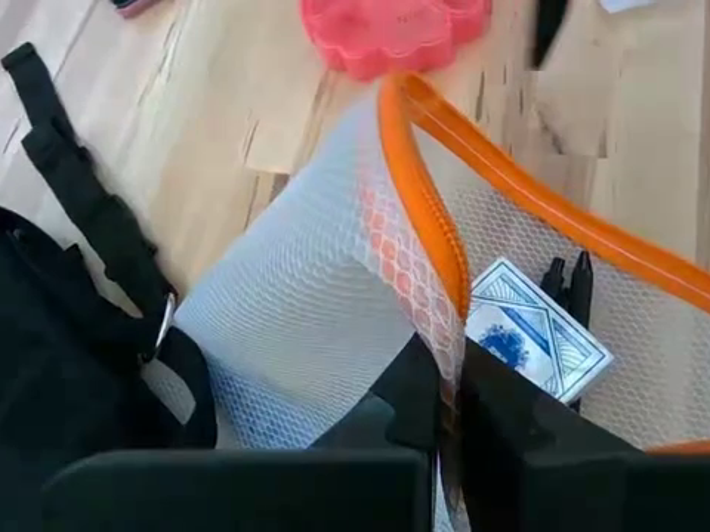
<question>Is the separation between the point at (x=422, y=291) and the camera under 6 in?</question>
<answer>yes</answer>
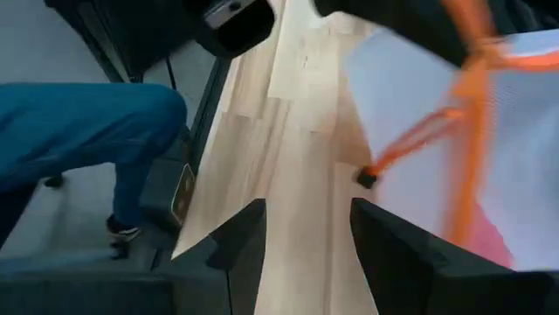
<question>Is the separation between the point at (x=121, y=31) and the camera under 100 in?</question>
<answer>yes</answer>
